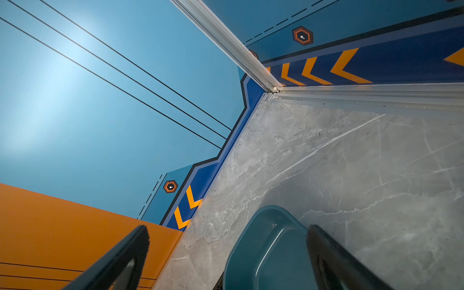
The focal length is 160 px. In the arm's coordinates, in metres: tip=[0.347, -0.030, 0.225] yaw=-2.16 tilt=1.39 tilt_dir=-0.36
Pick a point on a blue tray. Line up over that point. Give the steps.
Blue tray: pixel (268, 261)
Spot straight below the gripper: (368, 275)
Gap right in the image ≈ -0.135 m
Gap up in the image ≈ 0.035 m
Image right, in the arm's axes = (cos(yaw), sin(yaw)) = (cos(-2.16), sin(-2.16)) = (-0.556, -0.831)
Image up, in the arm's axes = (-sin(yaw), cos(yaw)) = (0.831, -0.556)
Move = gap right · image right + gap up · image up = -0.135 · (-0.556, -0.831) + 0.035 · (0.831, -0.556) = (0.104, 0.093) m
Goal = tip + move = (0.347, -0.030) + (0.104, 0.093) = (0.451, 0.063) m
Length of the move = √(0.104² + 0.093²) = 0.140 m
Already lined up (within 0.02 m)? 0.140 ≥ 0.02, so no
